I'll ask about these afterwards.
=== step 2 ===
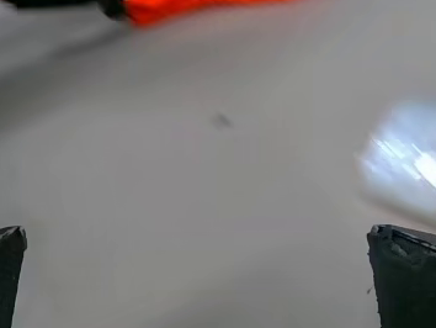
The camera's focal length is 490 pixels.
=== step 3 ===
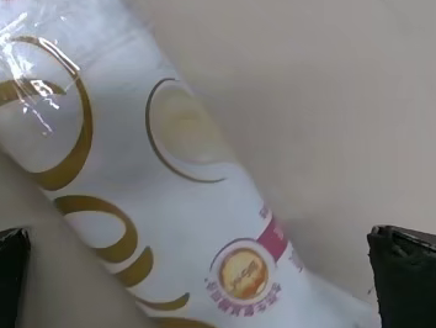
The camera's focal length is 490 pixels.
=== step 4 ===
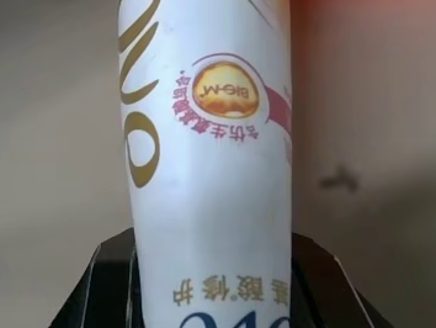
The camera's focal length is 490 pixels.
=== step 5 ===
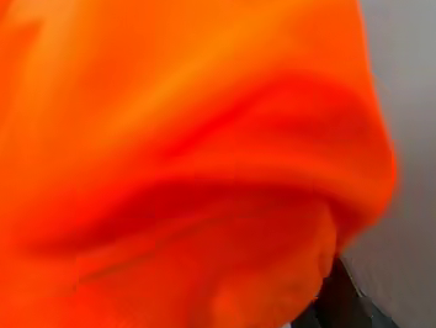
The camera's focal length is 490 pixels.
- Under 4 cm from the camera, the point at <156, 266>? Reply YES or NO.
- NO
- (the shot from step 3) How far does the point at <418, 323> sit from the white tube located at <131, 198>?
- The actual distance between the white tube located at <131, 198> and the point at <418, 323> is close to 6 cm.
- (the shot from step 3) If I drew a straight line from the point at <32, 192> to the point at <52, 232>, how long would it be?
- The estimated distance from the point at <52, 232> to the point at <32, 192> is 1 cm.
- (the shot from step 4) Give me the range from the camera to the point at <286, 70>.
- The estimated depth of the point at <286, 70> from the camera is 8 cm.
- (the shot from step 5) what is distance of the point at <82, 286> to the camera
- The camera sees the point at <82, 286> at a depth of 5 cm.
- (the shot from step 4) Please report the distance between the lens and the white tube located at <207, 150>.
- The white tube located at <207, 150> has a depth from the camera of 7 cm.
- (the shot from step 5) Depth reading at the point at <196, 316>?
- In camera coordinates, the point at <196, 316> has a depth of 6 cm.
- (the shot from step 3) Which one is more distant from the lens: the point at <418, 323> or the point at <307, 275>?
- In terms of distance to the camera, between the point at <418, 323> and the point at <307, 275> the larger belongs to the point at <307, 275>.
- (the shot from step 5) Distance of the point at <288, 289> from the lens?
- From the lens, the point at <288, 289> is about 6 cm away.
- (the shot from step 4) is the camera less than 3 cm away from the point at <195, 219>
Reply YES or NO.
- NO
